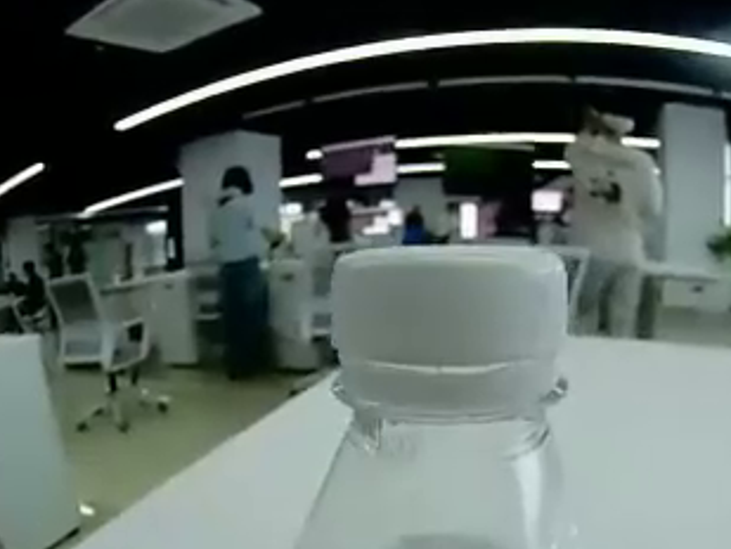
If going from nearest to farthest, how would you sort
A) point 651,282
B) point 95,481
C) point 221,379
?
point 95,481 → point 651,282 → point 221,379

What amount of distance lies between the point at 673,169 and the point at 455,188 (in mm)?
3088

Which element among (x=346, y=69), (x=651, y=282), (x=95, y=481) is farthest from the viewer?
(x=346, y=69)

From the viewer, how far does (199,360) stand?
12.388ft

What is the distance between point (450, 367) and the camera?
0.063 metres

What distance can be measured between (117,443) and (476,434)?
2.810 meters

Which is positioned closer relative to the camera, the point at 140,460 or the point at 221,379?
the point at 140,460

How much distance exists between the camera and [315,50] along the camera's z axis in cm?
397.7

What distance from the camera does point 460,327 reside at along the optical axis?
63 mm

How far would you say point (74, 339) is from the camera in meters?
2.572

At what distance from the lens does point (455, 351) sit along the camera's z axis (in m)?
0.063

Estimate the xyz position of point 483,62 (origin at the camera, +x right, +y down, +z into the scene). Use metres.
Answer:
(1.110, -2.251, 4.796)

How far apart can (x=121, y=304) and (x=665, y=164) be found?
17.989 ft

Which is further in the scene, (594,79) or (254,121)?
(254,121)

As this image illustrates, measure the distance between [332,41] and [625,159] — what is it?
271.4 centimetres

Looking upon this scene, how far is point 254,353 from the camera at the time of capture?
3271mm

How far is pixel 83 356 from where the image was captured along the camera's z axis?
2557 millimetres

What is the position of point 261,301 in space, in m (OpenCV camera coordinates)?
(-0.684, 0.159, 3.272)

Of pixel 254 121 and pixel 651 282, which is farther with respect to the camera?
pixel 254 121

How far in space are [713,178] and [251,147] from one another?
4.903 meters

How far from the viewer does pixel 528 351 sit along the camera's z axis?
0.209 ft

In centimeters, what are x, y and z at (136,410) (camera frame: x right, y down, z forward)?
(-150.4, 78.0, 292.1)

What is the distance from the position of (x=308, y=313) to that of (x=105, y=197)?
372.3 cm
